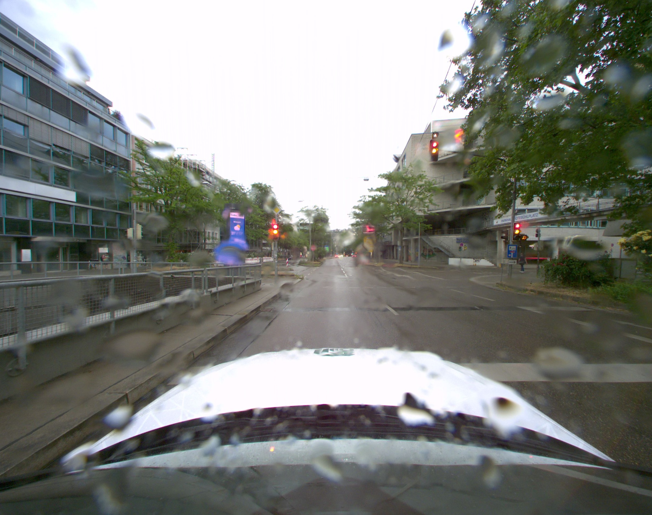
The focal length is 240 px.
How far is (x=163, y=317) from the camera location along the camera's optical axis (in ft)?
14.9

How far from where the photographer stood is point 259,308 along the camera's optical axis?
281 inches

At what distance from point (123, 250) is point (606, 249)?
38850 mm

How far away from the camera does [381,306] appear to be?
25.4 ft

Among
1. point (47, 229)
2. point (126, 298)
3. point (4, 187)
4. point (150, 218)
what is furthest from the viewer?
point (150, 218)

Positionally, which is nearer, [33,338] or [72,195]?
[33,338]

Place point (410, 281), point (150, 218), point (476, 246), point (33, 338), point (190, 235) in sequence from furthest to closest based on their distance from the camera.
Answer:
1. point (190, 235)
2. point (476, 246)
3. point (150, 218)
4. point (410, 281)
5. point (33, 338)

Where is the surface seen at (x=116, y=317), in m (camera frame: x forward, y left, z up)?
(3.55, 3.12, -0.89)

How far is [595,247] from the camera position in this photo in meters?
9.44

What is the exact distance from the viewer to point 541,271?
10852 millimetres

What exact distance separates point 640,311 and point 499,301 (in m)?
3.07

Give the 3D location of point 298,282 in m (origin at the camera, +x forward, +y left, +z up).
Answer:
(14.79, 1.95, -1.57)

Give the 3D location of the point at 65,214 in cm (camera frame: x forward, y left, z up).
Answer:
(2639, 2866, 447)

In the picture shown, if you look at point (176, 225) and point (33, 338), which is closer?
point (33, 338)

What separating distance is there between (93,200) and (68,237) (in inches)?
176

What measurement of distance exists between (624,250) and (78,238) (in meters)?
35.6

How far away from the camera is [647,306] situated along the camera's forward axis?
639 cm

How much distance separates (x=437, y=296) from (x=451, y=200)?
123ft

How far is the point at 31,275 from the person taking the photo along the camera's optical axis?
366 inches

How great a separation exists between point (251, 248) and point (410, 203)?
169 feet

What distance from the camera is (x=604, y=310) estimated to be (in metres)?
6.80

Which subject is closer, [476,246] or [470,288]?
[470,288]

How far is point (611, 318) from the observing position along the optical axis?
5873 millimetres
